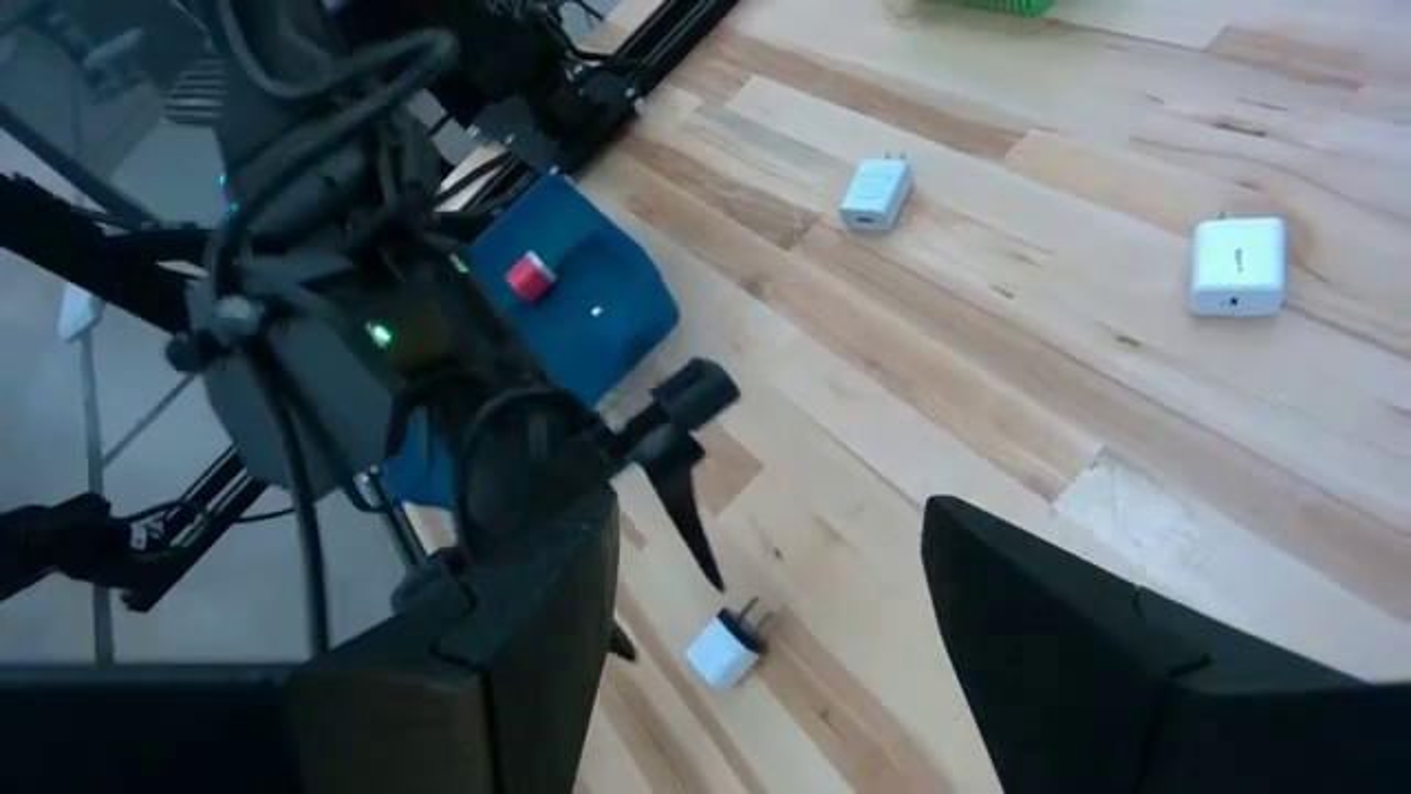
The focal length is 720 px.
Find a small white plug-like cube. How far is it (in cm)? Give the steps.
Pixel: (1242, 243)
Edge pixels: (1237, 219), (1237, 316)
Span in pixels = 316 − 219 = 97 px
Physical span ≈ 5.2 cm
Distance from the camera = focal length × physical span ÷ span in pixels = 720 × 5.2 ÷ 97 = 38.6 cm
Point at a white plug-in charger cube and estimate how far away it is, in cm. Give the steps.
Pixel: (869, 210)
Edge pixels: (860, 230), (892, 160)
Span in pixels = √((892 − 860)² + (230 − 160)²) = 77 px
Physical span ≈ 5.5 cm
Distance from the camera = focal length × physical span ÷ span in pixels = 720 × 5.5 ÷ 77 = 51.4 cm
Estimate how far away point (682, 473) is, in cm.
32.8
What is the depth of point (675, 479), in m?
0.328
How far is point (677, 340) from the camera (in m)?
0.554
